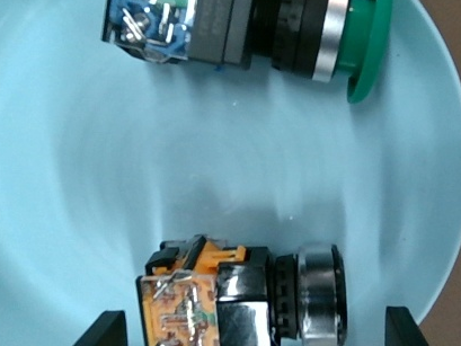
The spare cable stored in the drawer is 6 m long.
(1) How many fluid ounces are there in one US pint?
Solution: There are 16 US fluid ounces in one US pint.
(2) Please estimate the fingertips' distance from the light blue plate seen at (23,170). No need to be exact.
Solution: Roughly 102 mm.
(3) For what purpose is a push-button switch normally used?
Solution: Controlling an electrical circuit
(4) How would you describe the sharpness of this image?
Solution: The image is somewhat soft, with fine details appearing slightly blurred.
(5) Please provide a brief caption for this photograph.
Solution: Two push-button switches on a plate
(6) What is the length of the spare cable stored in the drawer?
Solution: The spare cable is 6 m long.
